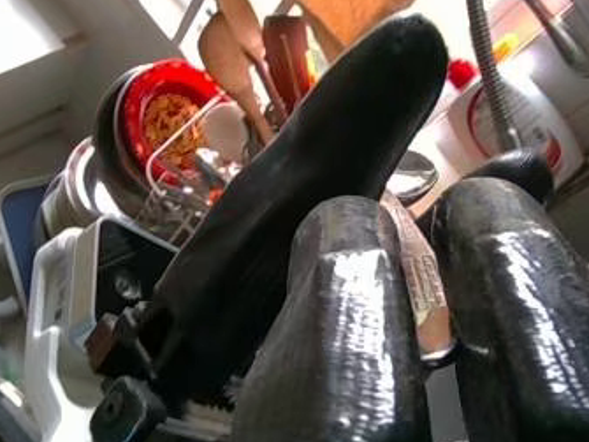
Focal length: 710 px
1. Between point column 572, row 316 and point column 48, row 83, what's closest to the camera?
Point column 572, row 316
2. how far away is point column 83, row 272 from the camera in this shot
18.8 cm
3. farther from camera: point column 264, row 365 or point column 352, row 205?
Point column 352, row 205
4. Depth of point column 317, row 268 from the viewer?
7.1 cm
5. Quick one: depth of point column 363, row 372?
6.0 cm
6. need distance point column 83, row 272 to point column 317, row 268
13.1 cm
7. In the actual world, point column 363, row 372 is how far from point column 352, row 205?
3.2 cm
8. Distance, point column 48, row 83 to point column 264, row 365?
108.2 cm
